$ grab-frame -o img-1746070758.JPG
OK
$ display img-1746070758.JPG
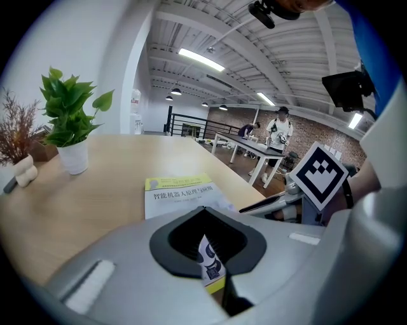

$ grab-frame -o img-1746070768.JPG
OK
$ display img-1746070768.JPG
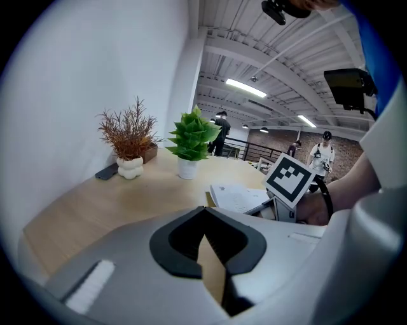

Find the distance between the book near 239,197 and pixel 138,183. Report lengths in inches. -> roughly 15.1 inches
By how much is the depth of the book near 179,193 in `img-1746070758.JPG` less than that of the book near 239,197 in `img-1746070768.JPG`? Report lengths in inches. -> 4.7 inches
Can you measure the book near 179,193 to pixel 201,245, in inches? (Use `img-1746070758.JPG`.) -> roughly 4.9 inches
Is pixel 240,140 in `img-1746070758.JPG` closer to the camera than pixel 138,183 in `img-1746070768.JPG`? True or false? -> false
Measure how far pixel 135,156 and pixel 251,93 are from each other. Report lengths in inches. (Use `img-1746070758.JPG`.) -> roughly 185.9 inches
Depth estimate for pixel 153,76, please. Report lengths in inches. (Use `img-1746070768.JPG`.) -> roughly 22.0 inches
